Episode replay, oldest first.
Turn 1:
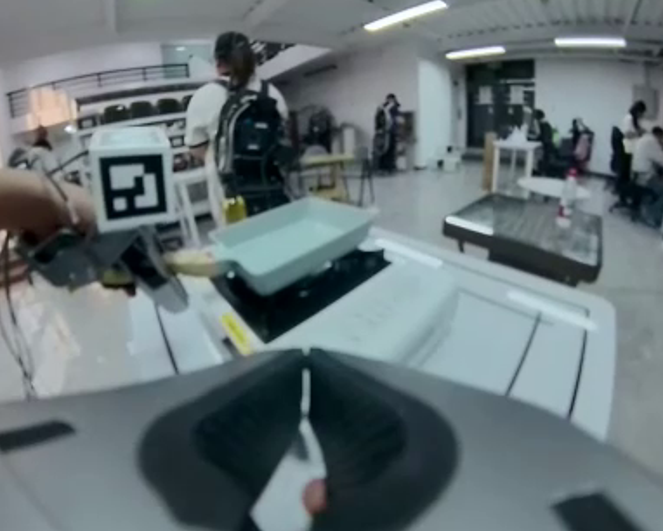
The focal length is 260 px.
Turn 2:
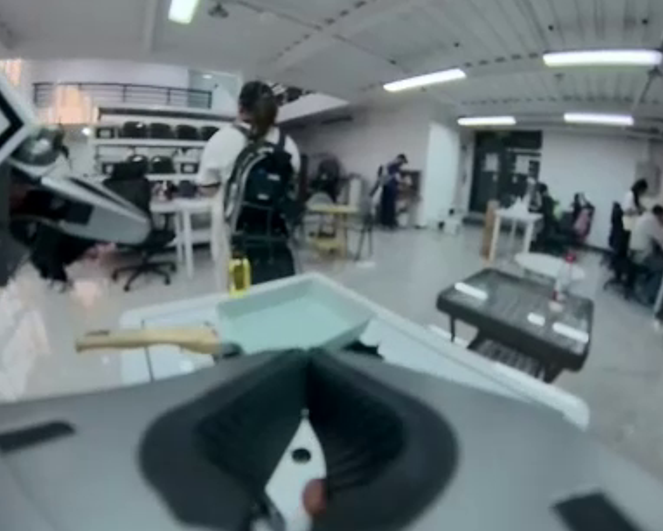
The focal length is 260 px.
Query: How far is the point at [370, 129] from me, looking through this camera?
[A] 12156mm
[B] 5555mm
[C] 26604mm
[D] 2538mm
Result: B
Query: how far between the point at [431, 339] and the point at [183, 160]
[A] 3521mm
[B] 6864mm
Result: A
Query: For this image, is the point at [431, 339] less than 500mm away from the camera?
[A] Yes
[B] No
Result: B
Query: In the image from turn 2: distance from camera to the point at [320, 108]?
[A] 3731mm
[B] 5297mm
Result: B
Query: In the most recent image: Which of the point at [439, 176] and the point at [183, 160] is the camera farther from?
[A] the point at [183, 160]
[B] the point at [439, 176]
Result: B
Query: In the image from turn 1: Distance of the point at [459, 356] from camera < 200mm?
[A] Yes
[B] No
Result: B
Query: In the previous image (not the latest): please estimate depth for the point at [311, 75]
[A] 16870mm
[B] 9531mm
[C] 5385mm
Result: C
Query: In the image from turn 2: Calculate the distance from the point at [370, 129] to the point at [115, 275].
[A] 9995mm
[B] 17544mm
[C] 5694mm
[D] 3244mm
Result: C
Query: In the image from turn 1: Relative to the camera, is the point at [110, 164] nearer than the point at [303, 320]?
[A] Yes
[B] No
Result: A
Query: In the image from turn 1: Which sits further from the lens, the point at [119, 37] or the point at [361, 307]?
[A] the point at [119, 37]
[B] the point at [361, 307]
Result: A
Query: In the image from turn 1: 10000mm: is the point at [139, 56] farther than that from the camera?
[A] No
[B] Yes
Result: A
